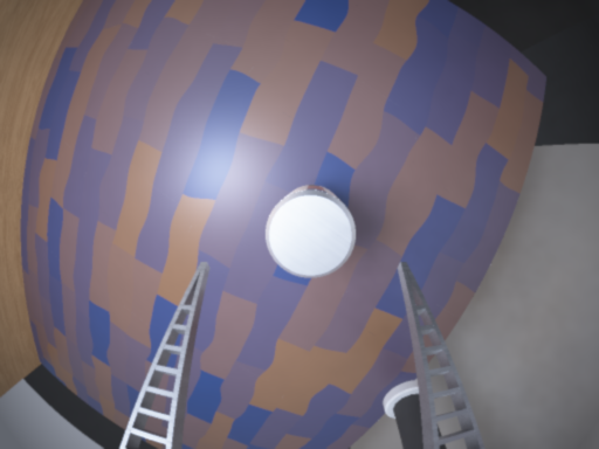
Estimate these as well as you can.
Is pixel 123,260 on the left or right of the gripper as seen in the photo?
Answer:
Left!
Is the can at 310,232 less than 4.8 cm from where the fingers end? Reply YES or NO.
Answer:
NO
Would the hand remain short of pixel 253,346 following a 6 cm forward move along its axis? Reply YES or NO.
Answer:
NO
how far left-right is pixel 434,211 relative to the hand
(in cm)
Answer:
About 17.1 cm right.
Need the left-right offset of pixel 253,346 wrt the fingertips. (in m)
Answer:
Close to 0.072 m left.
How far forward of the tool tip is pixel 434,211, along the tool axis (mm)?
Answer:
Looks like 145 mm.
